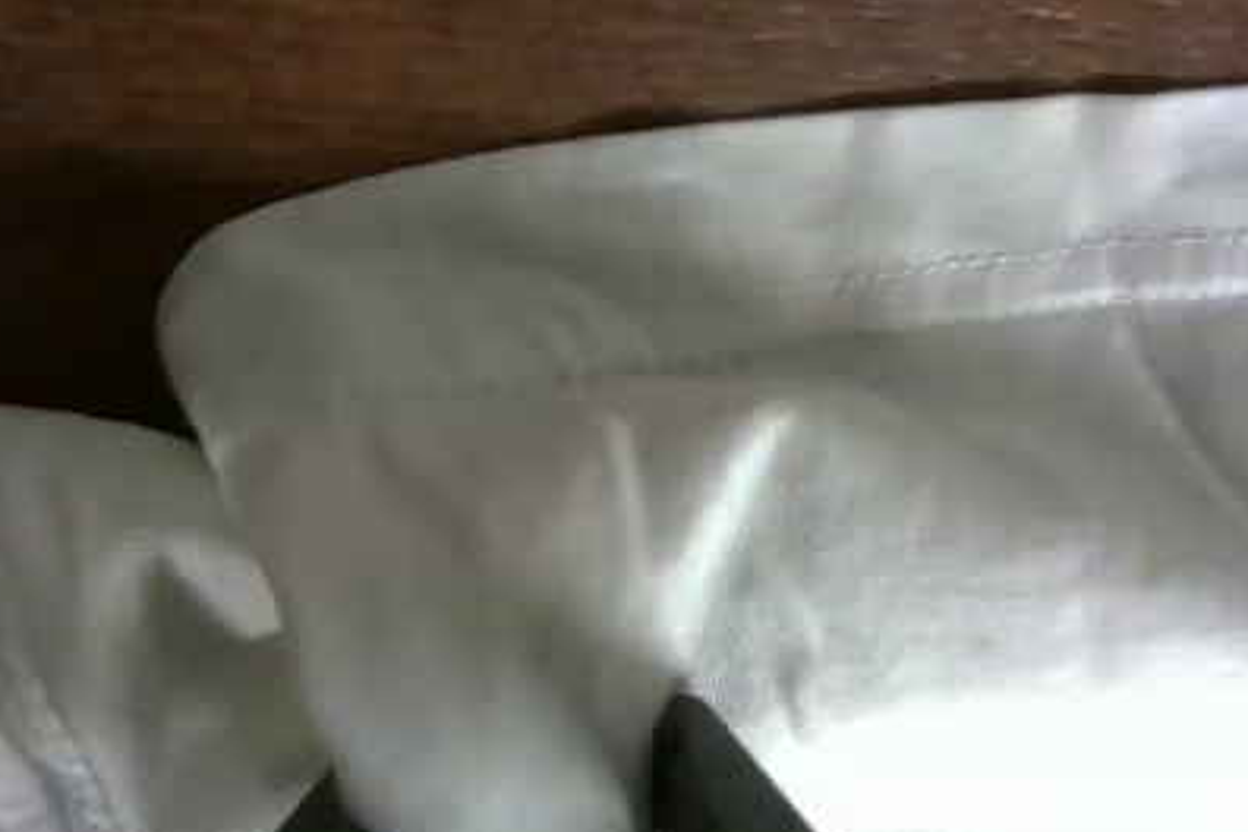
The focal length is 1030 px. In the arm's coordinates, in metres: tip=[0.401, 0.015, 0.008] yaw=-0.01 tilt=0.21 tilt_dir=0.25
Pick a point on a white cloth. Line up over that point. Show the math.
White cloth: pixel (965, 389)
Spot straight below the gripper: (545, 752)
Offset right in the picture ~ 0.046 m
Offset up in the picture ~ 0.027 m
Picture right, in the arm's axes = (cos(yaw), sin(yaw)) = (cos(-0.01), sin(-0.01)) = (1.000, -0.010)
Picture up, in the arm's axes = (-sin(yaw), cos(yaw)) = (0.010, 1.000)
Move = offset right * picture right + offset up * picture up = 0.046 * (1.000, -0.010) + 0.027 * (0.010, 1.000) = (0.046, 0.027) m
Target = tip + move = (0.401, 0.015) + (0.046, 0.027) = (0.447, 0.042) m
Length of the move = sqrt(0.046**2 + 0.027**2) = 0.053 m
Lined up before the move (within 0.02 m)? 0.053 >= 0.02, so no
